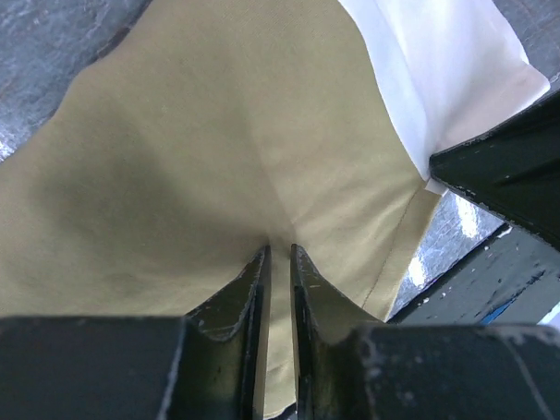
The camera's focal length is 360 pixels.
Operator: From where this photo was taken, how far away is the surface at <530, 186>?
Robot: 13.0cm.
Operator: How far is the surface at <94, 323> located from the surface at <249, 92>?
Robot: 10.4cm.
Operator: What depth would a depth sensor at the camera report for the surface at <94, 323>?
Robot: 3.4cm.
Operator: is the surface at <173, 54> closer than 23cm to the camera
Robot: Yes.
Operator: What's the spatial distance between the surface at <466, 207> and the surface at <407, 120>?
Robot: 7.7cm.
